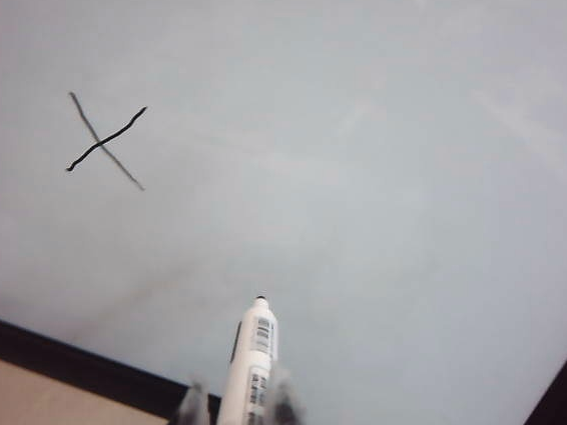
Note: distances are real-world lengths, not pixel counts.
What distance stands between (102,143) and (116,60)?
0.060m

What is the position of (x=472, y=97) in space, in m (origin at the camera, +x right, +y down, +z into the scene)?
(0.107, -0.065, 0.259)

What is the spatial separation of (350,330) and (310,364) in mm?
49

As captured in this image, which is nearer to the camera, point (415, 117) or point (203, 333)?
point (415, 117)

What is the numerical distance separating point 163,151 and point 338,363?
8.20 inches

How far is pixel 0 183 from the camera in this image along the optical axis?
0.361m

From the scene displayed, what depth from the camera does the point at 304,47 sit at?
269 millimetres

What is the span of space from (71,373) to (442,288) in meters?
0.321

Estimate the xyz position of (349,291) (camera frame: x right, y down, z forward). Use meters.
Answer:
(0.047, 0.057, 0.328)

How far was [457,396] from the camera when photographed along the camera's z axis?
1.132 feet

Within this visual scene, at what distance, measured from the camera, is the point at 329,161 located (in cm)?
29.3

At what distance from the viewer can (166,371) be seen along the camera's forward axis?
0.403 m

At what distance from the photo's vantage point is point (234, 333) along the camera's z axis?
367 millimetres

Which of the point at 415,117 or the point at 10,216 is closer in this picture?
the point at 415,117

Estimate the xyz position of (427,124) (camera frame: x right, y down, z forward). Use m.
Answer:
(0.085, -0.052, 0.270)

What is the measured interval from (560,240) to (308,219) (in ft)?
0.512

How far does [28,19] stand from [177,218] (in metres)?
0.164

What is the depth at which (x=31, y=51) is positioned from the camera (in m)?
0.310

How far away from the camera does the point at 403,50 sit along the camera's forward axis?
25.8 cm

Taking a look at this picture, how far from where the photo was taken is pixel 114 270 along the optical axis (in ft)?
1.213
